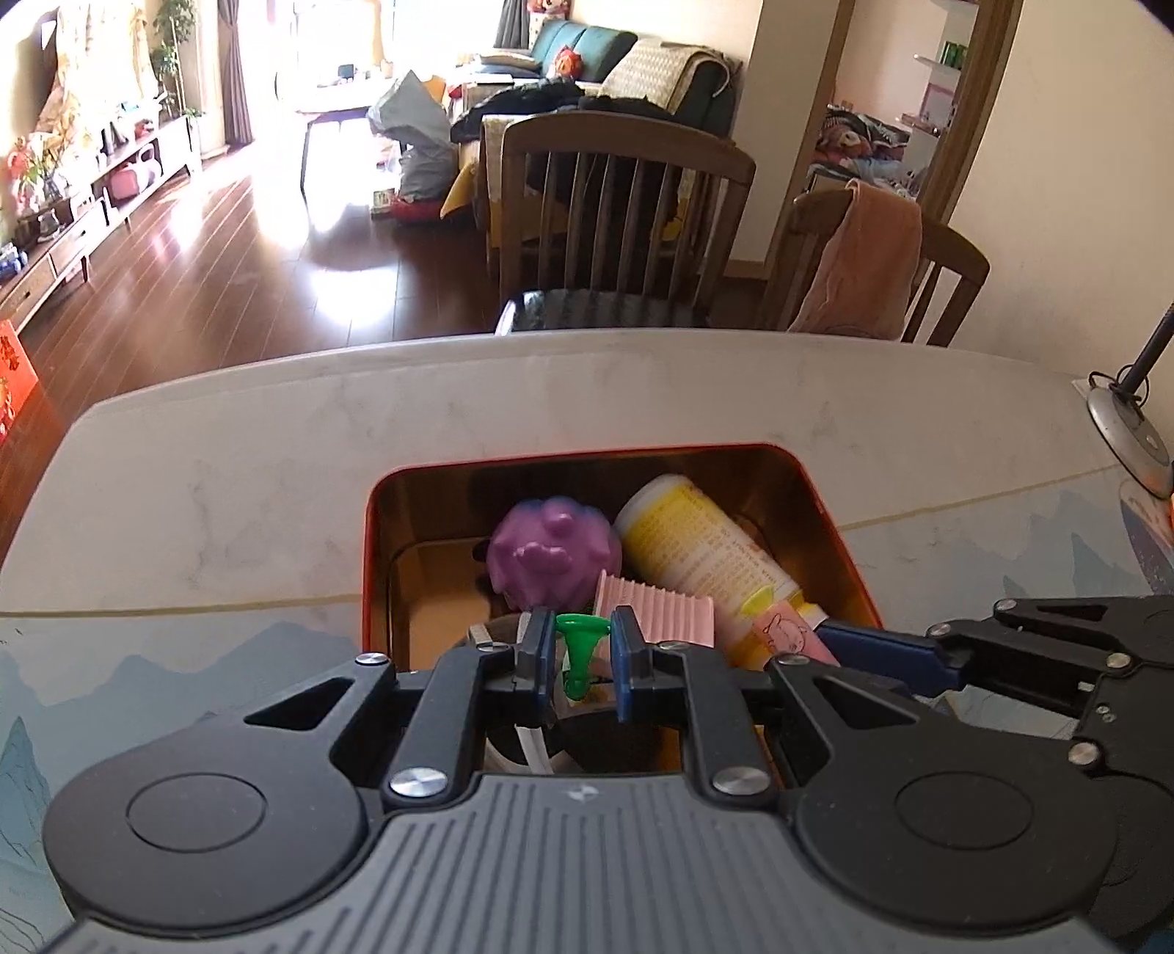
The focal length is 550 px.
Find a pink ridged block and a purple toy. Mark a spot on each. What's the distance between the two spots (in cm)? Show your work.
Pink ridged block: at (656, 613), depth: about 18.4 cm
Purple toy: at (551, 547), depth: about 19.1 cm
Offset across the image: about 4.2 cm
Depth offset = 19.1 - 18.4 = 0.7 cm
Straight-line distance = sqrt(offset across the image^2 + depth offset^2) = sqrt(4.2^2 + 0.7^2) = 4.3 cm
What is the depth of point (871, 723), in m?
0.073
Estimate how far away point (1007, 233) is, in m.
0.698
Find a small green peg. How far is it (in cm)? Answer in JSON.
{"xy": [579, 646], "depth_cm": 14.5}
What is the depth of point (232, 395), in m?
0.300
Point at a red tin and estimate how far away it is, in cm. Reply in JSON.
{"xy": [821, 514], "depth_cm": 20.9}
